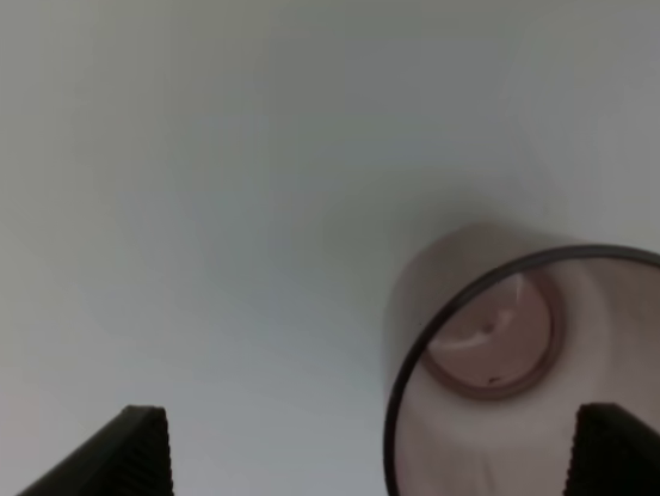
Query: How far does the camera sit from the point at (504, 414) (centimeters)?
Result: Roughly 22.3 centimeters.
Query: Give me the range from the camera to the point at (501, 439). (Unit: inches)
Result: 8.8 inches, roughly.
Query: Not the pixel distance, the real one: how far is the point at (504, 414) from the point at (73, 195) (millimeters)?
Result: Estimated: 147 millimeters.
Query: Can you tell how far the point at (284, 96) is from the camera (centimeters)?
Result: Roughly 21.6 centimeters.
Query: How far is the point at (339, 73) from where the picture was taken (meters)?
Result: Its depth is about 0.215 meters.
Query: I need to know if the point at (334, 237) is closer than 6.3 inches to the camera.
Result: no
